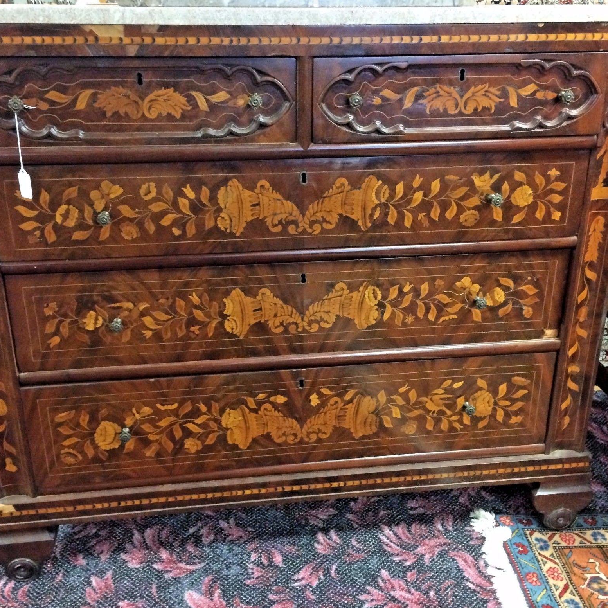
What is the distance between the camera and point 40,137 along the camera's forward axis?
1055 mm

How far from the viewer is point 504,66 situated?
43.8 inches

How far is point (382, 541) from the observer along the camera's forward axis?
144 centimetres

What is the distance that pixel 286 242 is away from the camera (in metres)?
1.18

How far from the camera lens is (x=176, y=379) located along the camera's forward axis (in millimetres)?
1245

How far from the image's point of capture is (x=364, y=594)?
1.31 m

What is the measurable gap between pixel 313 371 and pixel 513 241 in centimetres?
47

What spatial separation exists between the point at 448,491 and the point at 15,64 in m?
1.34

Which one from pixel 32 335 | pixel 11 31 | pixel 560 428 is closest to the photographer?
pixel 11 31

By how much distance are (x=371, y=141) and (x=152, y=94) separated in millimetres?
387

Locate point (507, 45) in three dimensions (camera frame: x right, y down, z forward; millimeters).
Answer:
(353, -448, 1090)

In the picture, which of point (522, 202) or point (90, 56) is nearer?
point (90, 56)

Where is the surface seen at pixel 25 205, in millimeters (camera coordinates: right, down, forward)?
(-484, -170, 1090)

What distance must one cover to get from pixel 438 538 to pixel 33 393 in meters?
0.94

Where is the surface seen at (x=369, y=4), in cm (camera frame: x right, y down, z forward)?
(13, -57, 120)

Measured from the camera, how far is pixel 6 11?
97 centimetres

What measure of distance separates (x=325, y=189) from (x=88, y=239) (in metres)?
0.44

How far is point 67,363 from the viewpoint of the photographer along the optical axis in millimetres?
1203

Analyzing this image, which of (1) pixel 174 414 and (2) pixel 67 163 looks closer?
(2) pixel 67 163

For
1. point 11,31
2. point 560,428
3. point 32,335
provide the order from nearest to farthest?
1. point 11,31
2. point 32,335
3. point 560,428

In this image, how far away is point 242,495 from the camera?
1.34 metres

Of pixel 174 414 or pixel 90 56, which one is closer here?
pixel 90 56

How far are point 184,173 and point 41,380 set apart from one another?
1.58 feet
